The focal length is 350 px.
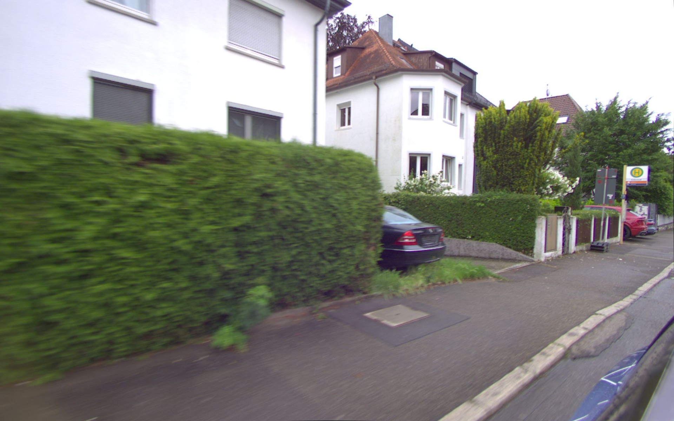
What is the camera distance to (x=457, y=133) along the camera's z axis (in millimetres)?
17988

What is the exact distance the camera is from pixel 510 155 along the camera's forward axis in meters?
10.5

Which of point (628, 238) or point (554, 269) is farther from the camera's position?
point (628, 238)

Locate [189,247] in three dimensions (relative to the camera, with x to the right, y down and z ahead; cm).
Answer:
(-127, 35, 308)

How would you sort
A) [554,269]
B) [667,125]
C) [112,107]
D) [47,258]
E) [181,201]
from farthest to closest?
[667,125] → [554,269] → [112,107] → [181,201] → [47,258]

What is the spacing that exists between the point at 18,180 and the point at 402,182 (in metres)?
15.6

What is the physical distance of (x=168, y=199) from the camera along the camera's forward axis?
3013 millimetres

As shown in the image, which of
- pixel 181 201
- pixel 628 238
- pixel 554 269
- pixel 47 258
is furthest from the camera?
pixel 628 238

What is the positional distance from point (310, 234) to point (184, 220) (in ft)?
4.96

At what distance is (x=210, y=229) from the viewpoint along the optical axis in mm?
3230

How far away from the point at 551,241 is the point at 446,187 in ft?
22.0

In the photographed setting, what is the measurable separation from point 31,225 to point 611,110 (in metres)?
32.3

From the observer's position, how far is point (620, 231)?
52.1ft

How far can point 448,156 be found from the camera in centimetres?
1785

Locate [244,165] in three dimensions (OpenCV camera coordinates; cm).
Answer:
(-87, -40, 347)

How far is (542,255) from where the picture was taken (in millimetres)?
9883

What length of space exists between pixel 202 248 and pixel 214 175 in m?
0.65

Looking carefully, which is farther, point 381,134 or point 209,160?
point 381,134

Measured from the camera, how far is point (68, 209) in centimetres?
259

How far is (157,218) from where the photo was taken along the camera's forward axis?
9.59 ft

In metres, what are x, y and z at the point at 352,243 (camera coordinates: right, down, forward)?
(0.29, 0.50, 4.83)

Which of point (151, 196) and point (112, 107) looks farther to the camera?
point (112, 107)

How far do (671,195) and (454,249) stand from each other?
24.9 metres
